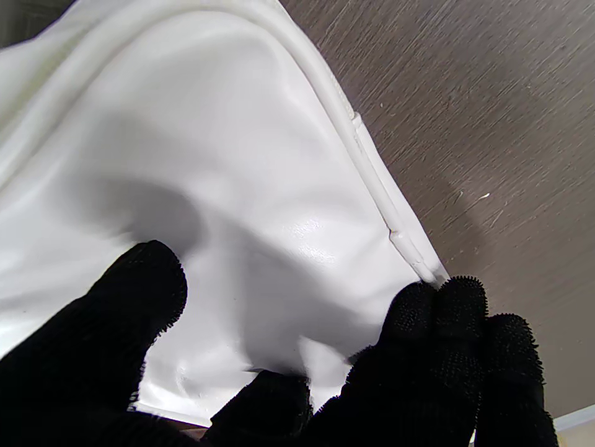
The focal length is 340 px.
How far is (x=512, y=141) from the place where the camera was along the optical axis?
141 millimetres

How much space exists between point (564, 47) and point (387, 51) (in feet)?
0.209

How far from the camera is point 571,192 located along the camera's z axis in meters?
0.153

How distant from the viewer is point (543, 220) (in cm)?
16.3

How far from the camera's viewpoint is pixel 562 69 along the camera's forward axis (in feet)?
0.405

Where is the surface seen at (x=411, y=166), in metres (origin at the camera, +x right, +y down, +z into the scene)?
(0.050, -0.025, 0.148)

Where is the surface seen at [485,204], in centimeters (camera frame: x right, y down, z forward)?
(9.0, -0.9, 15.9)

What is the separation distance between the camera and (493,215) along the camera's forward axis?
6.40 inches

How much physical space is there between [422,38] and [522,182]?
81 millimetres

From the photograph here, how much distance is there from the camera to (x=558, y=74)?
12.4cm

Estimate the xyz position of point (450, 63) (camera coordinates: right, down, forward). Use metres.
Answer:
(0.056, -0.058, 0.124)

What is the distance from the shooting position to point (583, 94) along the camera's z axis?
128mm

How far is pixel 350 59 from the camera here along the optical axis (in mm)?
123

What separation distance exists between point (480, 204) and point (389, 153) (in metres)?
0.055

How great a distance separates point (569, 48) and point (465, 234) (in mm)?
86

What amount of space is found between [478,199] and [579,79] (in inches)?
2.28

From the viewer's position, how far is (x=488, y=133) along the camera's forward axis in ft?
0.456
